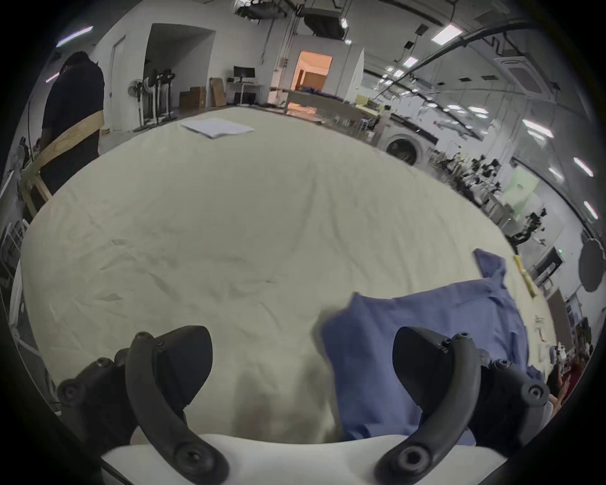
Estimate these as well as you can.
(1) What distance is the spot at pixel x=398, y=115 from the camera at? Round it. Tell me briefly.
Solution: 51 inches from the camera.
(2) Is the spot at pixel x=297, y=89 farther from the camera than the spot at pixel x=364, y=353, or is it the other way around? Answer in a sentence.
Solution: That would be the spot at pixel x=297, y=89.
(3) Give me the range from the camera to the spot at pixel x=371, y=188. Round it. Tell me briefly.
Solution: About 15 inches.
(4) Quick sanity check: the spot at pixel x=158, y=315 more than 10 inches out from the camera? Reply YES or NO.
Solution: NO
